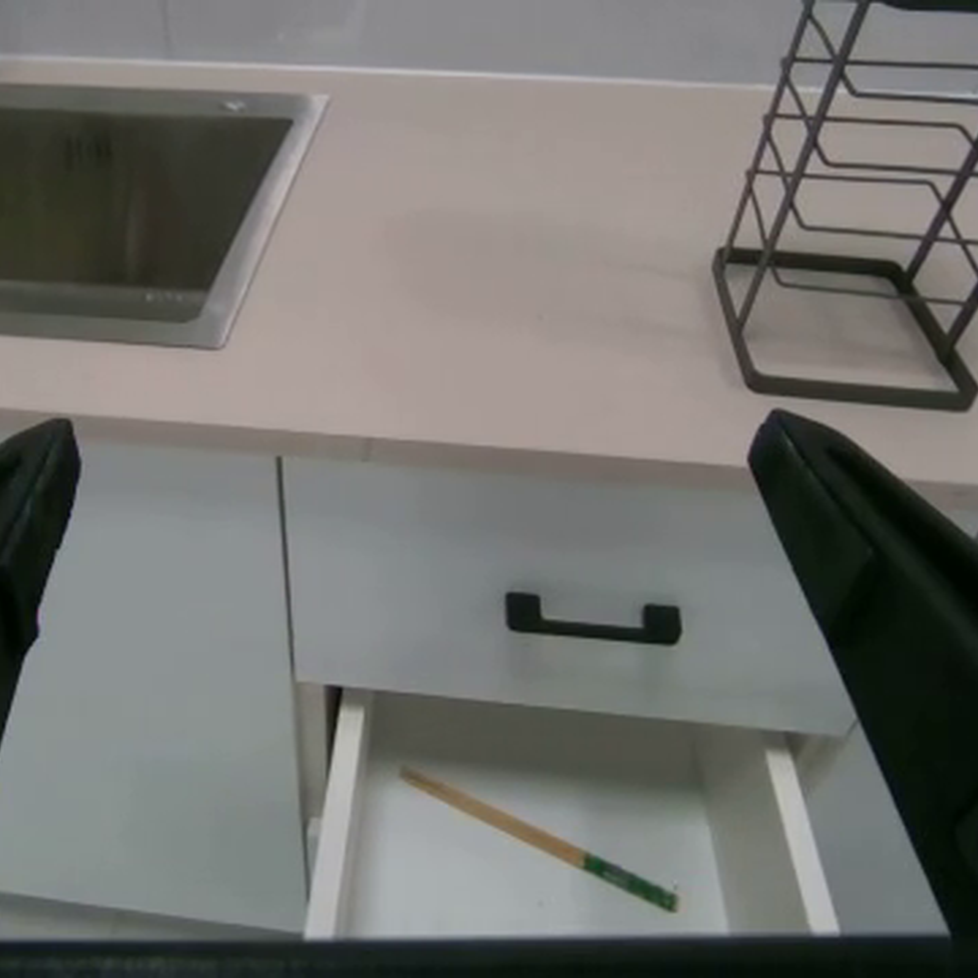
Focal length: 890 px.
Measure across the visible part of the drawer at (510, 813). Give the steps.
True size: about 32.3 cm
Edges: (324, 813), (805, 813)
Size in the image = 805 - 324 = 481 px
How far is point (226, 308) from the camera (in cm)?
52.9
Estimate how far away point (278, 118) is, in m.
0.79
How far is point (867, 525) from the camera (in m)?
0.10
